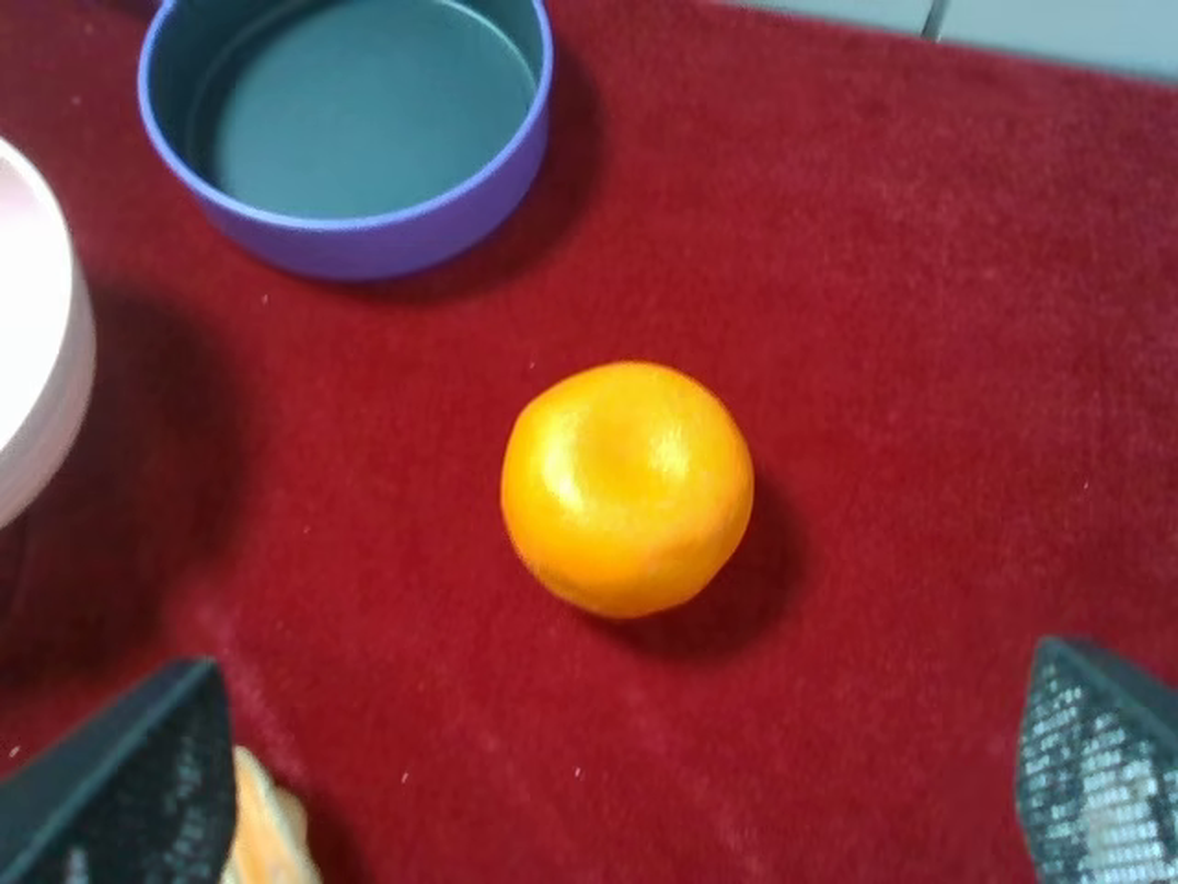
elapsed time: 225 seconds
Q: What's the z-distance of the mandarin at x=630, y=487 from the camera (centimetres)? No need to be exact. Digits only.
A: 31
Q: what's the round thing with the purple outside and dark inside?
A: a shallow bowl or dish
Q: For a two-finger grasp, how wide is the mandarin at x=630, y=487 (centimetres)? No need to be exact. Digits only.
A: 7
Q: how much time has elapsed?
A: 225 seconds have elapsed.
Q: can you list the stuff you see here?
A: there's a shiny round orange fruit, a purple dish with a dark inside, part of a white container, a partly hidden pale tan object, two dark gripper fingers and a red cloth.
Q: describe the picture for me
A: a close-up view from above of a red cloth with a round orange fruit in the middle, a couple of containers toward the left and gripper fingers poking in at the bottom corners.
